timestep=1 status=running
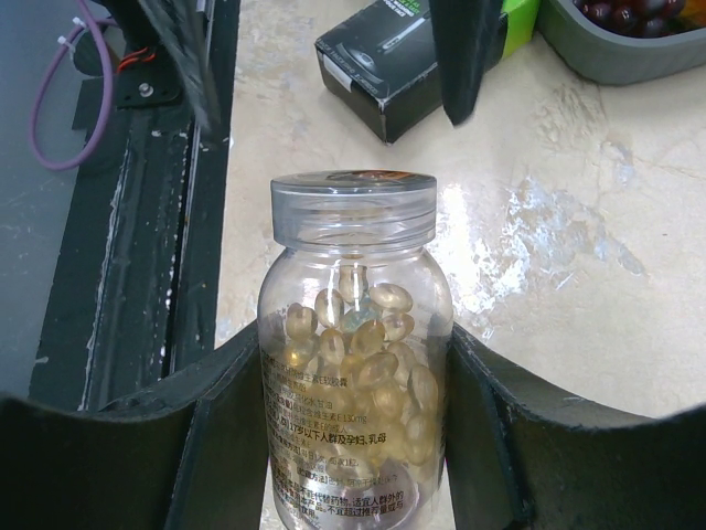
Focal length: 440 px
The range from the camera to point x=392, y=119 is 36.5 centimetres.
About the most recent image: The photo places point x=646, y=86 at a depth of 38.0 centimetres.
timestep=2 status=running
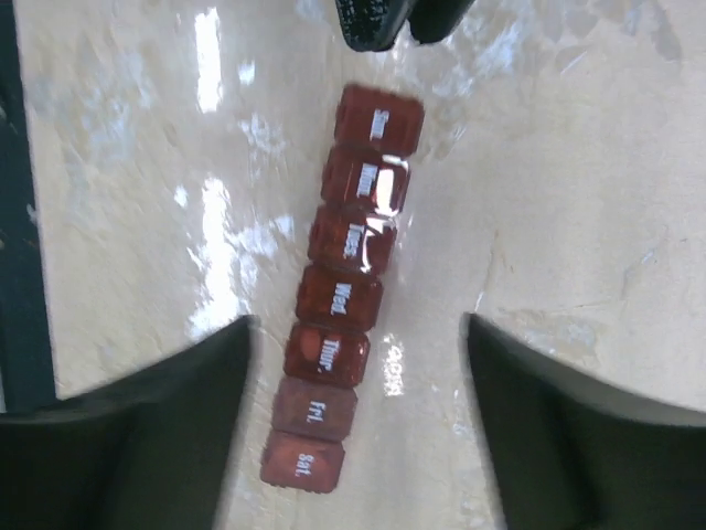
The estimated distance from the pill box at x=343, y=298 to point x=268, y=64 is 12.3 centimetres.
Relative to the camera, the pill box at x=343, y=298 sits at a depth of 20.7 centimetres.
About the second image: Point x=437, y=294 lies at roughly 23.5 centimetres from the camera.
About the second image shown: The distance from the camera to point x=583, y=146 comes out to 23.2 centimetres.
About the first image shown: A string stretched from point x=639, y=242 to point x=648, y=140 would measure 9.6 centimetres.
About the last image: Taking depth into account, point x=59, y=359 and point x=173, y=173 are 11.4 centimetres apart.
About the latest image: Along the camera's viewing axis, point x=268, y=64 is 21.6 centimetres out.
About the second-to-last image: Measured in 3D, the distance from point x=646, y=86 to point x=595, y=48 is 7.7 centimetres.
